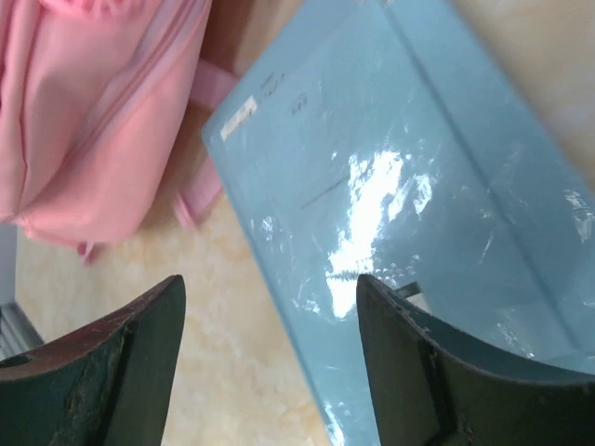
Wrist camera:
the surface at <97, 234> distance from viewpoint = 12 in
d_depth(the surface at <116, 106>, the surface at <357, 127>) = 2 in
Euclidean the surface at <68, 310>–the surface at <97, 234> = 9 in
